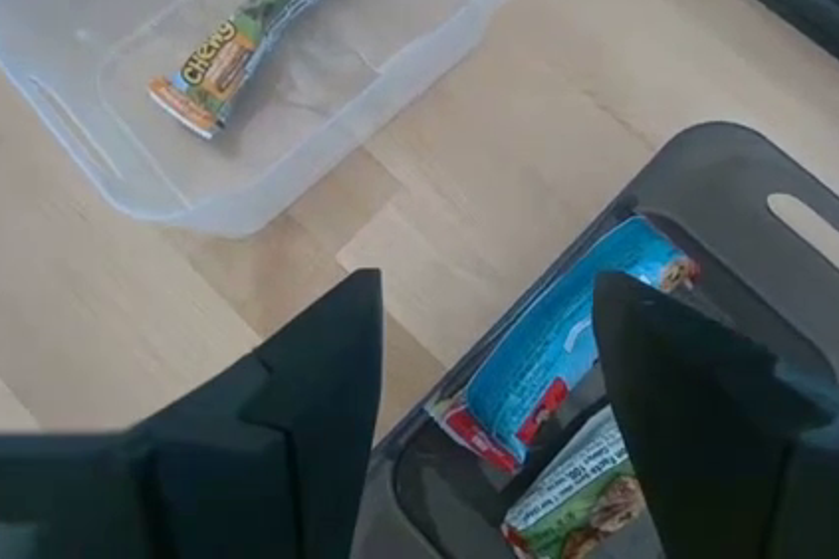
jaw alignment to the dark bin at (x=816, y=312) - 0.157 m to the right / 0.083 m down
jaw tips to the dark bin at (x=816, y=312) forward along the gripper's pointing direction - 0.140 m
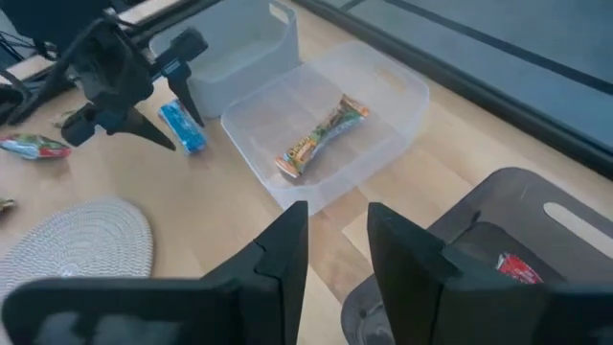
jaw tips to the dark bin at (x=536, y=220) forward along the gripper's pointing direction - 0.141 m
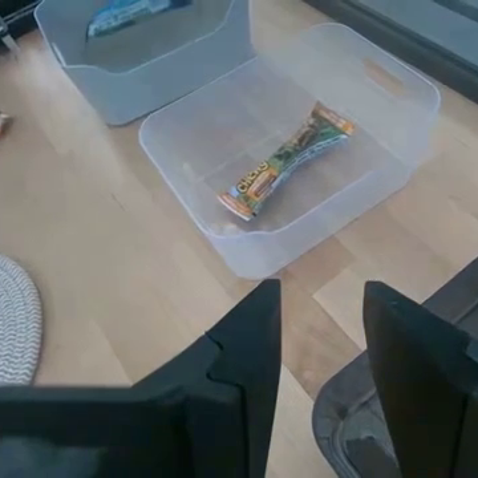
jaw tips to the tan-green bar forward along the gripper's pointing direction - 0.266 m
